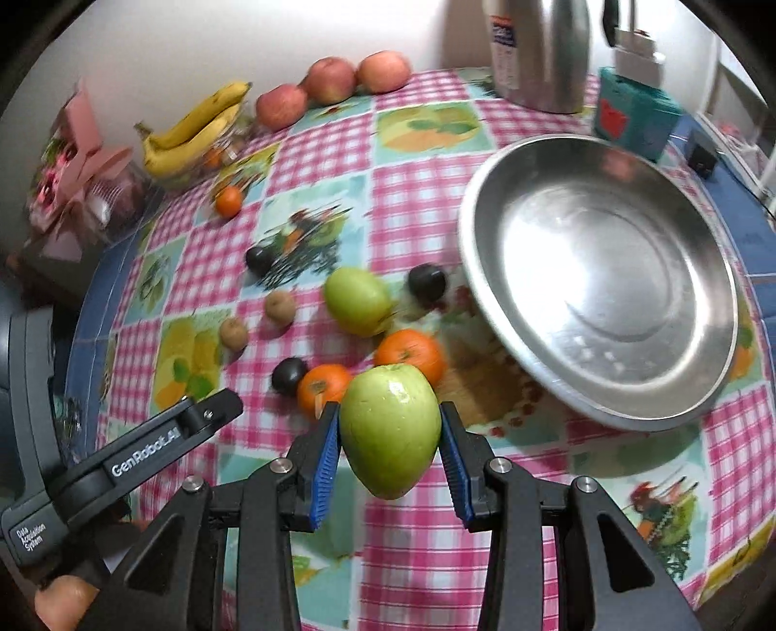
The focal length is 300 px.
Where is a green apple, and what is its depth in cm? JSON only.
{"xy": [390, 429], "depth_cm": 9.5}
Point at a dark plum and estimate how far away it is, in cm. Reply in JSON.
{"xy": [426, 283], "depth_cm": 18.0}
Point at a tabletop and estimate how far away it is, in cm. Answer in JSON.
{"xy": [412, 159], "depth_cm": 24.6}
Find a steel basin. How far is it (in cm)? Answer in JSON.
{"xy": [601, 272], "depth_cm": 17.0}
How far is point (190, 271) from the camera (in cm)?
28.1
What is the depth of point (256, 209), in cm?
28.0
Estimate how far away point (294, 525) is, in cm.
6.1
